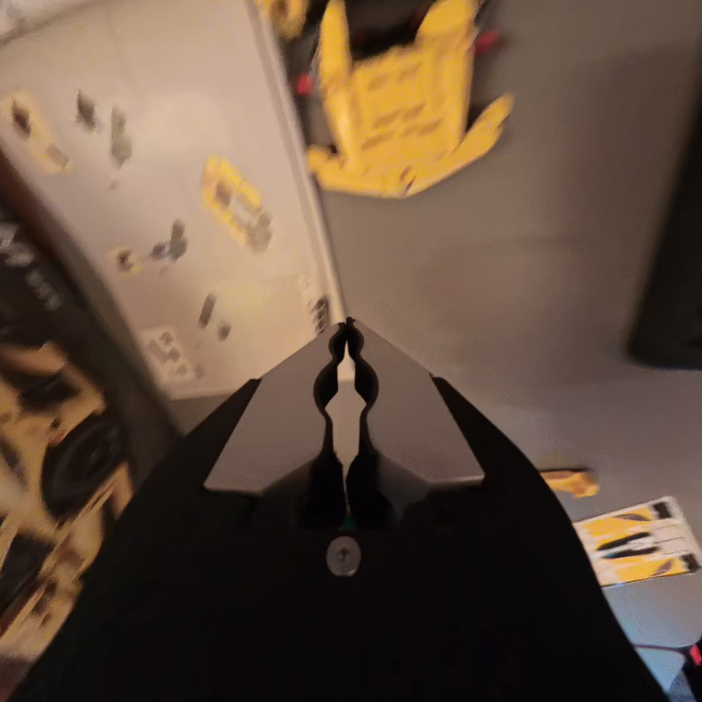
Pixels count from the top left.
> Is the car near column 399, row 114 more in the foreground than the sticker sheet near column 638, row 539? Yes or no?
yes
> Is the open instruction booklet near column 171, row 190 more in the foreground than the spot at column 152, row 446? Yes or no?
yes
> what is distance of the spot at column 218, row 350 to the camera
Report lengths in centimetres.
About 26.6 cm.
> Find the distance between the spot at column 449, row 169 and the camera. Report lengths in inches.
It's about 6.5 in away.
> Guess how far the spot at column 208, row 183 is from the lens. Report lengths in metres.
I'd say 0.200 m.
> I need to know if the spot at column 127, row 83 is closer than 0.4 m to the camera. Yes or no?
yes
